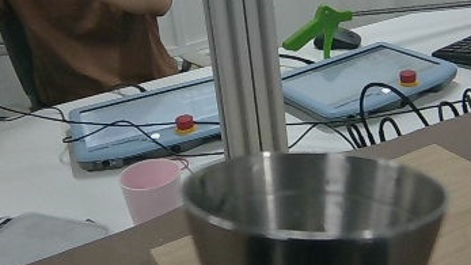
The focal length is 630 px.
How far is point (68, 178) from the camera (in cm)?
95.8
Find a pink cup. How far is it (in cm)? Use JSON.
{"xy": [149, 181], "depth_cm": 78.9}
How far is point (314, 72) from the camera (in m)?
1.192
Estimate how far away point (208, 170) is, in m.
0.217
